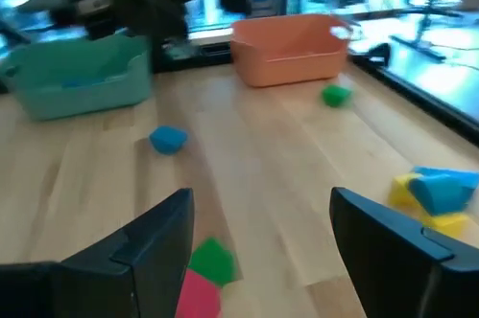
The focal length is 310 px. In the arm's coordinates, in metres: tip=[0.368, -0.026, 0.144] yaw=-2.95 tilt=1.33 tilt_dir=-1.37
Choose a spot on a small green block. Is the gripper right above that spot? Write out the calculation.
Small green block: pixel (212, 261)
Spot straight below the gripper: below the picture
Offset right in the picture ≈ -0.034 m
Offset up in the picture ≈ 0.070 m
Picture right, in the arm's axes = (cos(yaw), sin(yaw)) = (cos(-2.95), sin(-2.95)) = (-0.982, -0.190)
Picture up, in the arm's axes = (-sin(yaw), cos(yaw)) = (0.190, -0.982)
Move = offset right * picture right + offset up * picture up = -0.034 * (-0.982, -0.190) + 0.070 * (0.190, -0.982) = (0.047, -0.062) m
Target = tip + move = (0.368, -0.026) + (0.047, -0.062) = (0.415, -0.088) m
Length of the move = sqrt(0.047^2 + (-0.062)^2) = 0.078 m
Lined up (within 0.02 m)? 0.078 >= 0.02, so no
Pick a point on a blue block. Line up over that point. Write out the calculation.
Blue block: pixel (167, 137)
Spot straight below the gripper: below the picture
Offset right in the picture ≈ -0.099 m
Offset up in the picture ≈ 0.241 m
Picture right, in the arm's axes = (cos(yaw), sin(yaw)) = (cos(-2.95), sin(-2.95)) = (-0.982, -0.190)
Picture up, in the arm's axes = (-sin(yaw), cos(yaw)) = (0.190, -0.982)
Move = offset right * picture right + offset up * picture up = -0.099 * (-0.982, -0.190) + 0.241 * (0.190, -0.982) = (0.143, -0.218) m
Target = tip + move = (0.368, -0.026) + (0.143, -0.218) = (0.511, -0.244) m
Length of the move = sqrt(0.143^2 + (-0.218)^2) = 0.261 m
Lined up already (within 0.02 m)? 0.261 >= 0.02, so no
